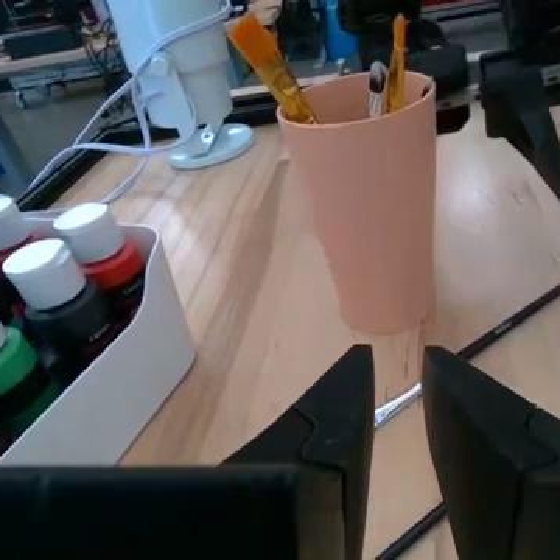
If this photo were printed on thin paper and viewed through the back against a light, would the paint bottles located at [0, 296] appear to the right or left of the pink cup located at [363, 201]? Answer in JSON. -> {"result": "right"}
If the photo is rotated 180 degrees, on which side of the pink cup located at [363, 201] does the paint bottles located at [0, 296] appear, left or right? Answer in JSON. -> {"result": "right"}
